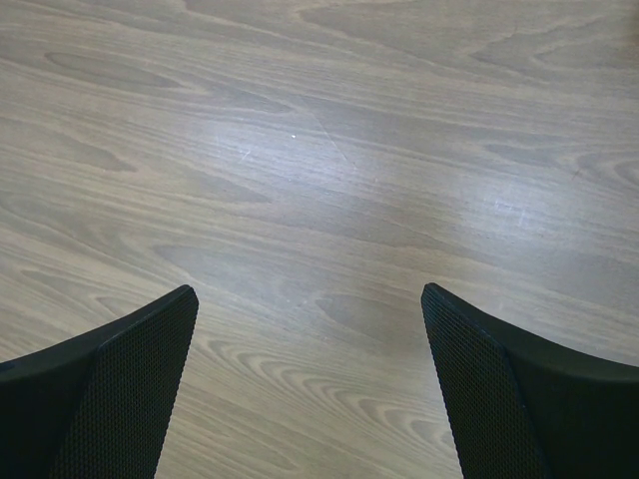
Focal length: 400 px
> I'd like to know which is nearer the camera: the spot at <349, 300> or the spot at <516, 351>. Format: JSON
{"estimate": "spot at <516, 351>"}
> I'd like to know which is nearer the camera: the spot at <69, 235> or the spot at <257, 257>. Format: JSON
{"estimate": "spot at <257, 257>"}
> Camera-to-spot at <608, 95> range, in millimetres? Format: JSON
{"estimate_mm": 247}
> What depth does the camera see the spot at <304, 150> at, in millimetres? Format: JSON
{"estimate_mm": 303}
> How far away does the spot at <390, 305> sit from the point where this was shot, in millimetres? Format: JSON
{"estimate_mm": 292}
> What is the distance between the spot at <390, 305> and the spot at <516, 351>, measured point to point, in millimetres? Format: JSON
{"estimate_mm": 210}
> What is the direct line distance between the spot at <69, 235> and the spot at <257, 257>, in millimetres? Format: JSON
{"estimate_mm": 194}
> What's the length of the vector from the spot at <608, 95> to the spot at <349, 300>, in millimetres? Format: JSON
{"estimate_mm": 218}
